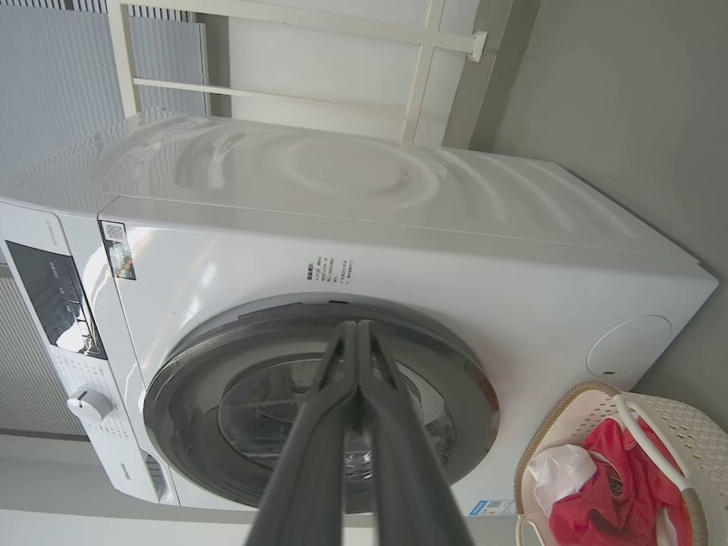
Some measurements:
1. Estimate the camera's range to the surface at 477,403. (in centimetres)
46.6 centimetres.
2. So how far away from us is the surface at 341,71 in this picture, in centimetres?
115.8 centimetres.
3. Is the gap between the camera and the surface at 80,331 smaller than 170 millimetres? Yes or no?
No.
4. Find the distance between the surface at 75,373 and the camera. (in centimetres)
45.0 centimetres.
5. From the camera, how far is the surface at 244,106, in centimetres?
108.8 centimetres.
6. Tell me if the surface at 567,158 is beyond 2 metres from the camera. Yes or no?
No.
